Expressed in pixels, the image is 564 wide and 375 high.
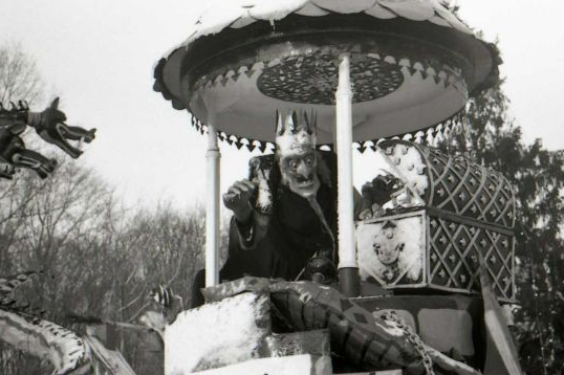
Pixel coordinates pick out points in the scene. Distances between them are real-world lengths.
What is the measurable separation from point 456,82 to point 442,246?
140 cm

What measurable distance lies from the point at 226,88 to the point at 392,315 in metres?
3.32

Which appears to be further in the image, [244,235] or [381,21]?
[244,235]

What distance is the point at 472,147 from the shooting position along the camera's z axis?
18.9m

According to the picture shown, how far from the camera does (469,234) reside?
6400mm

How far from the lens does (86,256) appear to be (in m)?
24.8

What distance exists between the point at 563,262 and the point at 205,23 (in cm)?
1297

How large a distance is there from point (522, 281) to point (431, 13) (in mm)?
12268

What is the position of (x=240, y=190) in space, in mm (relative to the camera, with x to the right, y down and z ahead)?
(-338, 21, 7447)

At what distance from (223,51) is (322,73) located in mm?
1110

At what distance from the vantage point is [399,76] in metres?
7.75

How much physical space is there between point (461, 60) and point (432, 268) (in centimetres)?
173

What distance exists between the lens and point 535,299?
17142mm

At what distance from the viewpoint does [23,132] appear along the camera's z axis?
654cm

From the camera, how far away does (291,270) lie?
782cm

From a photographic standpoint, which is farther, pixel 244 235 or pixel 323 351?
pixel 244 235

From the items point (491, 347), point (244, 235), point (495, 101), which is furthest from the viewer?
point (495, 101)

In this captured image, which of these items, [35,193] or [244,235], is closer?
[244,235]

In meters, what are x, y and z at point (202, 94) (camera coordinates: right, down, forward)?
(-0.67, -0.79, 7.72)

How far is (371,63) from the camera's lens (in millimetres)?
7345

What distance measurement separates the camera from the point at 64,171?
24554 millimetres

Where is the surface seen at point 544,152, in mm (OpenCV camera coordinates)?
(5459, -730, 18820)

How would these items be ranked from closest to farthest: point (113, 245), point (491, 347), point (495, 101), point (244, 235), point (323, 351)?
point (323, 351)
point (491, 347)
point (244, 235)
point (495, 101)
point (113, 245)
